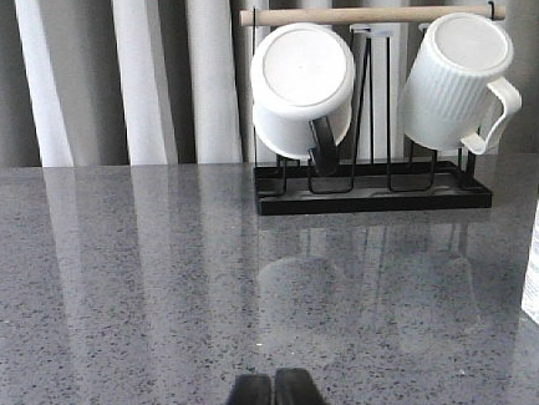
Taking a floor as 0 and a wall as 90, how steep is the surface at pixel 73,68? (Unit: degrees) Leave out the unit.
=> 90
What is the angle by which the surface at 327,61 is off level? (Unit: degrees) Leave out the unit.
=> 54
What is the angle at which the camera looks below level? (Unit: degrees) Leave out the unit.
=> 18
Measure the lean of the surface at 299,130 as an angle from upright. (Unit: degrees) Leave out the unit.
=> 50
